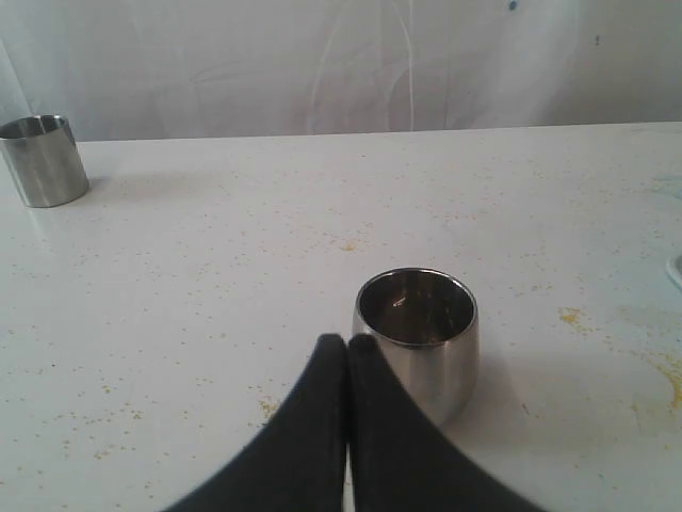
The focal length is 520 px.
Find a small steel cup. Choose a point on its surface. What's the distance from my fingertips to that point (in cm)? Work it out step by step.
Where the fingertips would meet: pixel (347, 372), depth ≈ 12.0 cm
Small steel cup: pixel (420, 314), depth ≈ 32.9 cm
Forward = object depth - fingertip depth = 32.9 - 12.0 = 20.9 cm
Right of the fingertips ≈ 4.9 cm
Down from the fingertips ≈ 1.9 cm
Total distance = √(forward² + right² + down²) = √(20.9² + 4.9² + 1.9²) = 21.6 cm
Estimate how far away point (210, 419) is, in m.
0.318
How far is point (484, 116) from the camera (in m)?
0.775
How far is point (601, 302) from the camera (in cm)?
39.7
